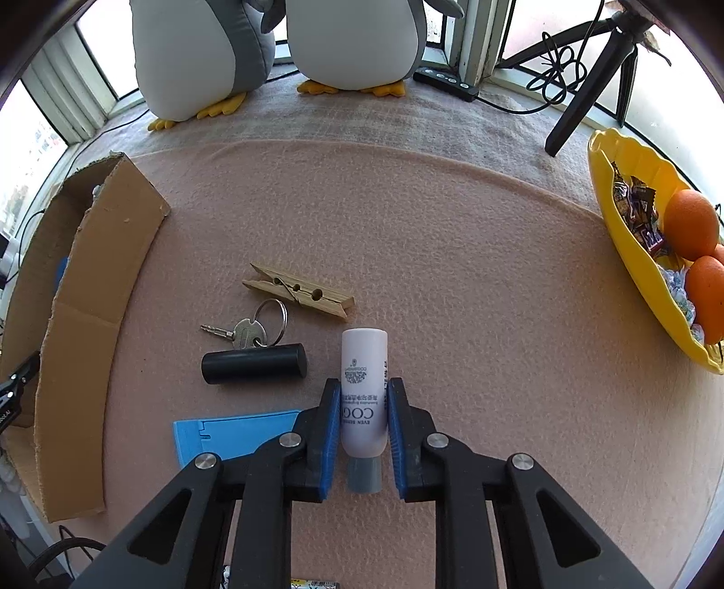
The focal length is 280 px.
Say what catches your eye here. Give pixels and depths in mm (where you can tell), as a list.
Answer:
- ring (284, 318)
- yellow bowl (634, 253)
- cardboard box (91, 326)
- grey cap (364, 475): 105 mm
- tripod leg (583, 94)
- black cylinder (254, 364): 119 mm

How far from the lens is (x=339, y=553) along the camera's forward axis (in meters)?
0.10

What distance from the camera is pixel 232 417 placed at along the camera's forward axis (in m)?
0.12

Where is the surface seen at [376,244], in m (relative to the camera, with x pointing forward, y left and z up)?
(0.149, -0.007, 0.038)

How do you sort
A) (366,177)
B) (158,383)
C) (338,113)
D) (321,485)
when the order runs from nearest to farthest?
(321,485) → (158,383) → (366,177) → (338,113)

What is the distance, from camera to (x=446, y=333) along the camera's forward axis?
13.3cm

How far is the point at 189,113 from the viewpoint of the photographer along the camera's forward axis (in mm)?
203

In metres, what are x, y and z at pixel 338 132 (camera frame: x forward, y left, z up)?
(0.184, 0.020, 0.142)

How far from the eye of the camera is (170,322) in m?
0.14

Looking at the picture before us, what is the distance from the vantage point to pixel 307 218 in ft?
0.51

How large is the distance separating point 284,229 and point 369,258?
0.05 meters

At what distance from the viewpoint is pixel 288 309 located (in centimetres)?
14.0

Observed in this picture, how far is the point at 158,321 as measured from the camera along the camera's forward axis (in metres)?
0.14

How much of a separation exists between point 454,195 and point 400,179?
35 millimetres

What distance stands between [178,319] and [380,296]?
4.74 inches

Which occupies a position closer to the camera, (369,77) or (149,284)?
(149,284)

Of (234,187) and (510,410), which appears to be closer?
(510,410)

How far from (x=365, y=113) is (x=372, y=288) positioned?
0.530 ft
